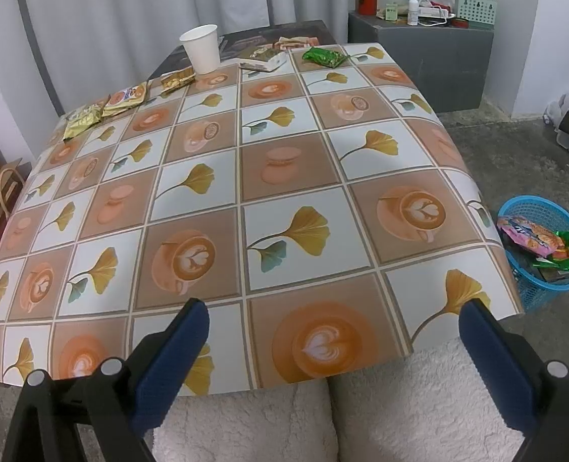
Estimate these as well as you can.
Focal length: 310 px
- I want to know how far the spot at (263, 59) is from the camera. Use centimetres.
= 47.7
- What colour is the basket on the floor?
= The basket on the floor is blue.
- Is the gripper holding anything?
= No, it's empty.
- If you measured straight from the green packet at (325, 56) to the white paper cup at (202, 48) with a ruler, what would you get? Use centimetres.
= 22.3
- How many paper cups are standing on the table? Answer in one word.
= One
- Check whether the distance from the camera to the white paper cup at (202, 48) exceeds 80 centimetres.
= No.
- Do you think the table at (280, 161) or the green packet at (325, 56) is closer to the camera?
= table
